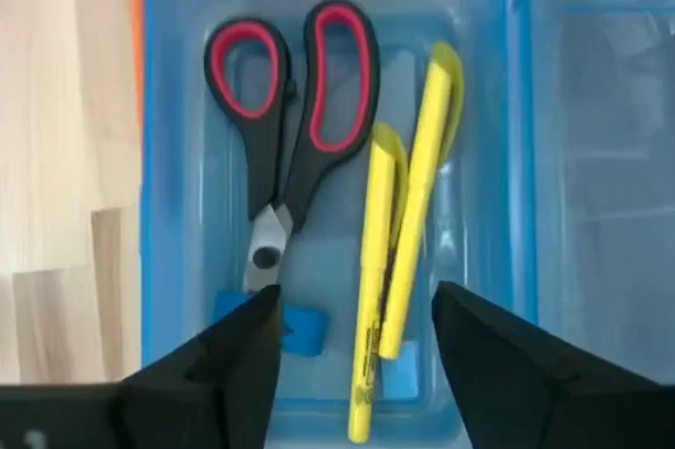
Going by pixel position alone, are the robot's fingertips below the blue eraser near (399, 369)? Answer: no
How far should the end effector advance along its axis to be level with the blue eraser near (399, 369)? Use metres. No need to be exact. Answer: 0.05
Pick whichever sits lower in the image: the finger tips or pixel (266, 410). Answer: pixel (266, 410)
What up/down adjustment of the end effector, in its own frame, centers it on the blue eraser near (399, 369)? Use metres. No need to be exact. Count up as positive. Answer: -0.06
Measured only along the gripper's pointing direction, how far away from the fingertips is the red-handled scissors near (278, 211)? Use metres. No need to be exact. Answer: 0.08
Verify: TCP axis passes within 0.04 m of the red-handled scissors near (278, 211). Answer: yes
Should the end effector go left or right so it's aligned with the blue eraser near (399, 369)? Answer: right
